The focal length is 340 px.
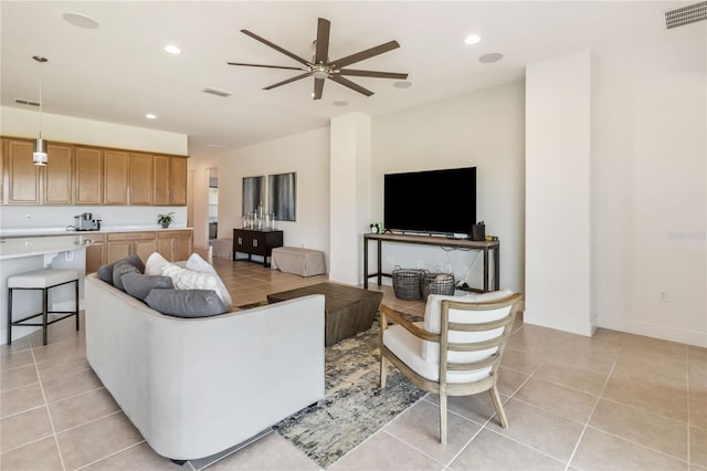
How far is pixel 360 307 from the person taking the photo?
3.48 m

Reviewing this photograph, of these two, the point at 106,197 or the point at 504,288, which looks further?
the point at 106,197

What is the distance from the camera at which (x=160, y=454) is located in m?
1.73

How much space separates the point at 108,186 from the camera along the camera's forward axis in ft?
19.9

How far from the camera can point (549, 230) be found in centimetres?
380

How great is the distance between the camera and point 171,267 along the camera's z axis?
2512mm

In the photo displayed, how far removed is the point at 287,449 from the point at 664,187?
13.5 ft

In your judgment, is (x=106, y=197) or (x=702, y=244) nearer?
(x=702, y=244)

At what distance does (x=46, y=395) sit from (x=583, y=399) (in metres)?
3.71

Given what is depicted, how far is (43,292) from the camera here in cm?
325

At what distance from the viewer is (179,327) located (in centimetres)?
162

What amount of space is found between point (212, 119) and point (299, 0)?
4.12 m

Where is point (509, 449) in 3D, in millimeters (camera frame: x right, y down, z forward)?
(847, 1158, 1863)

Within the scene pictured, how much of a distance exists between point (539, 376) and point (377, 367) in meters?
1.27

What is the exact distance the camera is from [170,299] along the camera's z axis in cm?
182

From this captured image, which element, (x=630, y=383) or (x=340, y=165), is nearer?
(x=630, y=383)

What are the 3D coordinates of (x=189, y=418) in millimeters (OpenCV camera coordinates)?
(-787, 877, 1649)

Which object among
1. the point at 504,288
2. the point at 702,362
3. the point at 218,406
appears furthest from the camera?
the point at 504,288

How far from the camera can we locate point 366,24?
9.91 feet

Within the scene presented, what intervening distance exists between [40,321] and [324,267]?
4328 mm

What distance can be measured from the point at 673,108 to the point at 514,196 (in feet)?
5.51

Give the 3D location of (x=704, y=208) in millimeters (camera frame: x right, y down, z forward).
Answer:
(3307, -255, 3242)

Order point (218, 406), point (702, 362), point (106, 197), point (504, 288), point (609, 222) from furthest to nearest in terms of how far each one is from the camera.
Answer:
1. point (106, 197)
2. point (504, 288)
3. point (609, 222)
4. point (702, 362)
5. point (218, 406)
